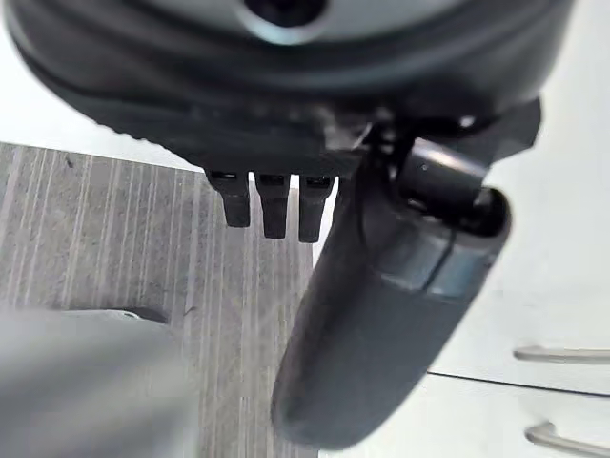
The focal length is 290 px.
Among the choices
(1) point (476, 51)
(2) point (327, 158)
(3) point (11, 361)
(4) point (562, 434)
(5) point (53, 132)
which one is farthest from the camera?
(5) point (53, 132)

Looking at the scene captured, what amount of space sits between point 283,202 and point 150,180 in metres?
0.55

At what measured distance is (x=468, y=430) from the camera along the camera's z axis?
31.2 cm

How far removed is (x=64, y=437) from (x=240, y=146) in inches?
7.18

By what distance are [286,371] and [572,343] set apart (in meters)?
0.24

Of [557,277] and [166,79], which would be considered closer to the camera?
[166,79]

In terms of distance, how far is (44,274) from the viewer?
1.596 feet

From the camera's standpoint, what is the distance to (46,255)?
493 mm

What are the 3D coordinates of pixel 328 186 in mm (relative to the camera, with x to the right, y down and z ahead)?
(4, -20, 109)

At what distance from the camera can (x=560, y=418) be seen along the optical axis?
225 mm

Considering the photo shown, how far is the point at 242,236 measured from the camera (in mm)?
615

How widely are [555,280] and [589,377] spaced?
0.234ft

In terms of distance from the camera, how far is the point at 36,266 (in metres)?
0.48

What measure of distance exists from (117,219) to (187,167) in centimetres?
16.3

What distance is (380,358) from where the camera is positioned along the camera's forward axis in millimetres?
62

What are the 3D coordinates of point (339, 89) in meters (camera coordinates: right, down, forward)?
(0.004, -0.026, 0.050)

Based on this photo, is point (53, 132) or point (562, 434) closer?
point (562, 434)

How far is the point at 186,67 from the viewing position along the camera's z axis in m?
0.05

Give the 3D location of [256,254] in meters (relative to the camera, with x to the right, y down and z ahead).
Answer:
(-0.133, 0.030, 0.619)

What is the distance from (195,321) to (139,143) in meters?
0.35

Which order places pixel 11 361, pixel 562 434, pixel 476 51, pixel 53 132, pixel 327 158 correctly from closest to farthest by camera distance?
1. pixel 476 51
2. pixel 327 158
3. pixel 11 361
4. pixel 562 434
5. pixel 53 132

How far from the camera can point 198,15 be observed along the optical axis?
0.04 m
